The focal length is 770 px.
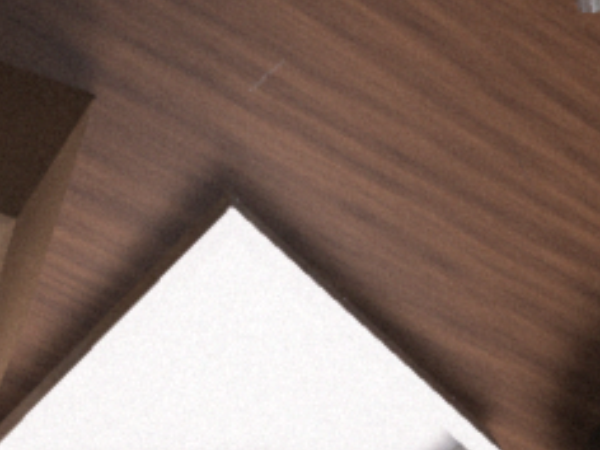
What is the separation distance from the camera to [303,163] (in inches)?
7.34

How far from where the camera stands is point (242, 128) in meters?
0.182

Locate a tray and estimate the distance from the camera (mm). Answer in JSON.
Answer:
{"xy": [197, 438], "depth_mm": 201}

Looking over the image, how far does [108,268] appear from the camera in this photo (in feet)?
0.612

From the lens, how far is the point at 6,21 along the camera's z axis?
166mm

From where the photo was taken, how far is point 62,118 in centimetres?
13.8

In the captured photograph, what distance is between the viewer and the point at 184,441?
0.201 meters

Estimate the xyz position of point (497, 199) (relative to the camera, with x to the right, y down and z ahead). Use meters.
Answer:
(0.047, -0.006, 0.197)

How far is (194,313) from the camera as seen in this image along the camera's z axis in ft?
0.625

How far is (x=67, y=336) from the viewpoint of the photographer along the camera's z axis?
190 mm
